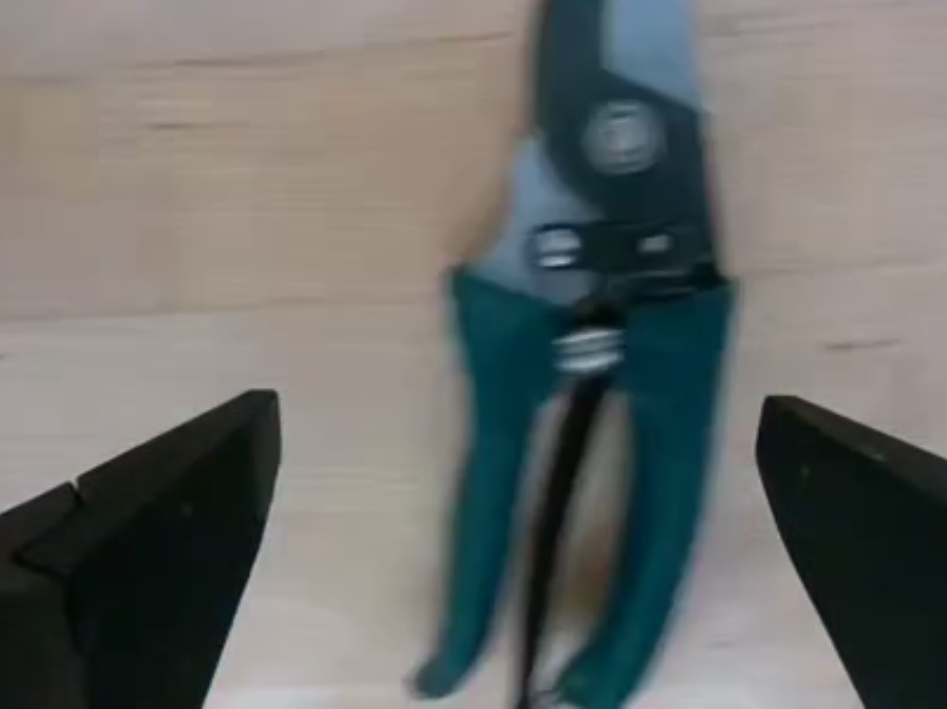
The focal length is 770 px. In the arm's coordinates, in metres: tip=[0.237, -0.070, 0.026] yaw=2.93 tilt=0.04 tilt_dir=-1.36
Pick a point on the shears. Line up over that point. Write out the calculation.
Shears: pixel (592, 359)
Spot straight below the gripper: (503, 338)
Offset right in the picture ~ 0.016 m
Offset up in the picture ~ -0.003 m
Picture right, in the arm's axes = (cos(yaw), sin(yaw)) = (cos(2.93), sin(2.93)) = (-0.978, 0.210)
Picture up, in the arm's axes = (-sin(yaw), cos(yaw)) = (-0.210, -0.978)
Move = offset right * picture right + offset up * picture up = 0.016 * (-0.978, 0.210) + (-0.003) * (-0.210, -0.978) = (-0.015, 0.006) m
New position = tip + move = (0.237, -0.070) + (-0.015, 0.006) = (0.222, -0.064) m
Distance to move = sqrt((-0.015)**2 + 0.006**2) = 0.016 m
Already lined up (within 0.02 m)? 0.016 < 0.02, so yes
